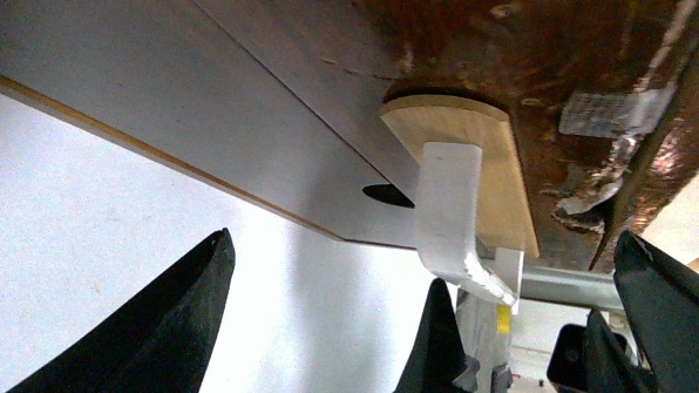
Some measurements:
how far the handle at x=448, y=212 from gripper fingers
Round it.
~1 cm

